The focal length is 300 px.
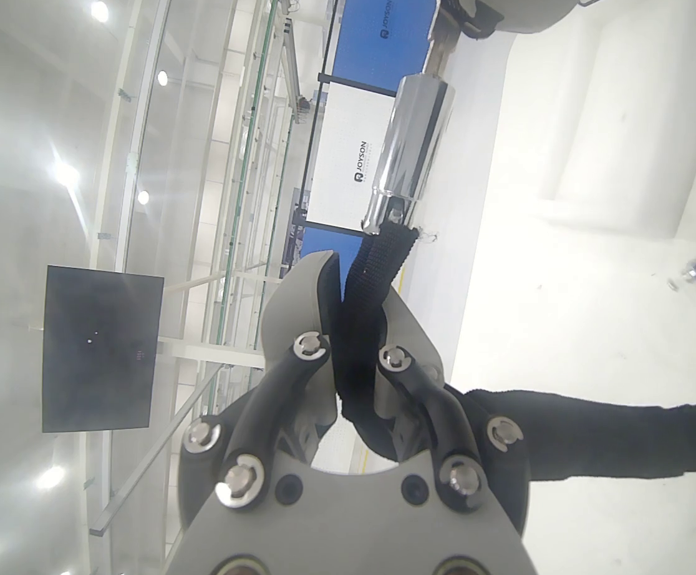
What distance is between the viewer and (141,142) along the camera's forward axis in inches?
156.57

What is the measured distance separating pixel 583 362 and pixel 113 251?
5041 mm

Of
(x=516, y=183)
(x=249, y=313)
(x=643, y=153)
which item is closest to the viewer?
(x=643, y=153)

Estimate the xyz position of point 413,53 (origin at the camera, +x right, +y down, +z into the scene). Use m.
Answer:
(0.573, -2.064, 2.515)

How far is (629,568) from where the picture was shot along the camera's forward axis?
0.676 feet

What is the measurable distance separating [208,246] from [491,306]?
6.189 meters

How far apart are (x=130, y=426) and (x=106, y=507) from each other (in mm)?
2574

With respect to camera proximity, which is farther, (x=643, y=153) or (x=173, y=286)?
(x=173, y=286)

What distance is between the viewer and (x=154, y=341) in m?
3.076

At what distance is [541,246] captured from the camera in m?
0.384

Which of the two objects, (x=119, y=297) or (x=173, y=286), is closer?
(x=119, y=297)

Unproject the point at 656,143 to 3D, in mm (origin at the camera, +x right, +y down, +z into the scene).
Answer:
(280, -131, 240)

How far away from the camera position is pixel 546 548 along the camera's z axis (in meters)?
0.293

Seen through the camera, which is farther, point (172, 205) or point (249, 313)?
point (249, 313)

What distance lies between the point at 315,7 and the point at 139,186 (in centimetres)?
478.6

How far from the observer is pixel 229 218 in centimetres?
602.2

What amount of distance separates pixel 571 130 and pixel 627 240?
0.527ft

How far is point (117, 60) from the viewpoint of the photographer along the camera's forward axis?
142.23 inches

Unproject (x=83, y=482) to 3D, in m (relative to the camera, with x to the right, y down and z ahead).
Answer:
(-3.990, 2.946, 4.279)

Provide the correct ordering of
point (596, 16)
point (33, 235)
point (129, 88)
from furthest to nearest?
1. point (129, 88)
2. point (33, 235)
3. point (596, 16)

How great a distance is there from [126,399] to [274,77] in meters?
6.247

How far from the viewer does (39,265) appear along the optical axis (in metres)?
3.293

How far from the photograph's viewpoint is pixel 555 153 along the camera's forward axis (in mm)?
351
